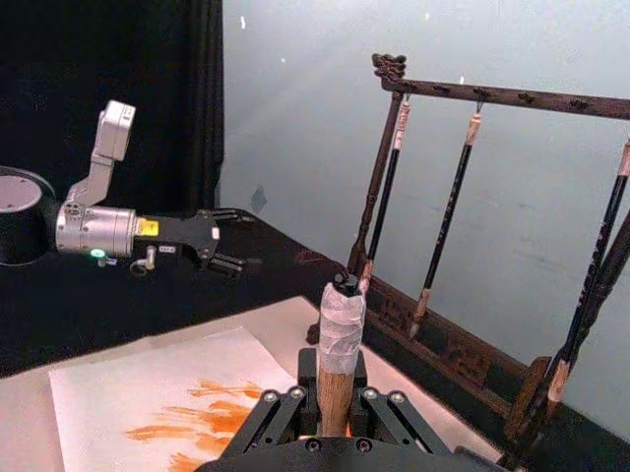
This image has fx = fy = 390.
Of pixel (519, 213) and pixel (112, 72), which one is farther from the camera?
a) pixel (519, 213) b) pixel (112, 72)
b
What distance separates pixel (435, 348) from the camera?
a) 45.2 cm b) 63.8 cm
a
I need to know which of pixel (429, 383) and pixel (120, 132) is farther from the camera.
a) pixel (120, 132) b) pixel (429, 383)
b
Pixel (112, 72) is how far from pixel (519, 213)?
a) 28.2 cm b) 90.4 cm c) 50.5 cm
b
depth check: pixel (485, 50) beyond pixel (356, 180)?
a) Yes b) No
b
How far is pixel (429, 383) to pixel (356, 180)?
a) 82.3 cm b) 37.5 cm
b
